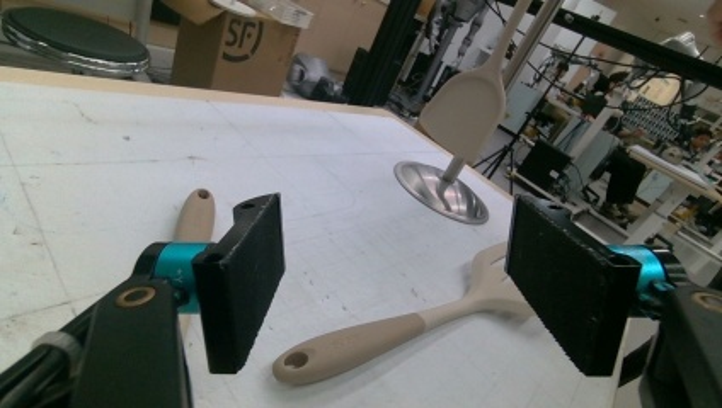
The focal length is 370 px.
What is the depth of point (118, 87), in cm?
38.8
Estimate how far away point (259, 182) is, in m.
0.35
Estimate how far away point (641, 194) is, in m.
3.35
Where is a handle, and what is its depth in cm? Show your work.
Location: (339, 351)
Endpoints: (342, 331), (355, 366)
Size in pixels = sqrt((355 - 342)^2 + (366 - 331)^2) = 37 px
True size: about 2.1 cm
Distance = focal length * true size / size in pixels = 370 * 2.1 / 37 = 21.0 cm
